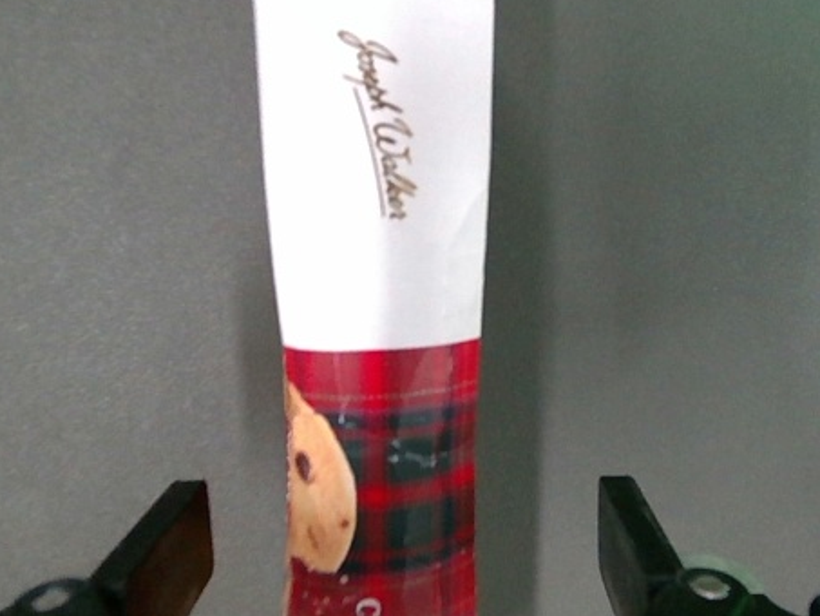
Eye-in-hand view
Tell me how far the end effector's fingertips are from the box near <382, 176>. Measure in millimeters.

84 millimeters

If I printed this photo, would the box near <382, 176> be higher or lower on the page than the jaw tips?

higher

